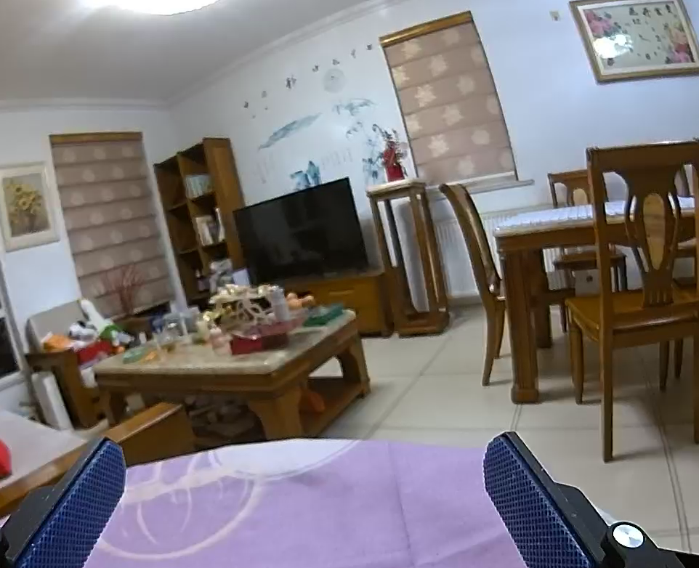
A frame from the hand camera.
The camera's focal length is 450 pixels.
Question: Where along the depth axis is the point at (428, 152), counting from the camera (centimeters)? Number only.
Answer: 349.3

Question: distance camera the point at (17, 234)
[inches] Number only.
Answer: 115.6

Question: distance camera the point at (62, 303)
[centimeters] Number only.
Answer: 323.3

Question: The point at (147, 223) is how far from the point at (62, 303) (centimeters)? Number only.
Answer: 125.6

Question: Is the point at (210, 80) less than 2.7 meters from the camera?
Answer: No

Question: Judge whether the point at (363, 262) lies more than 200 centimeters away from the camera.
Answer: Yes

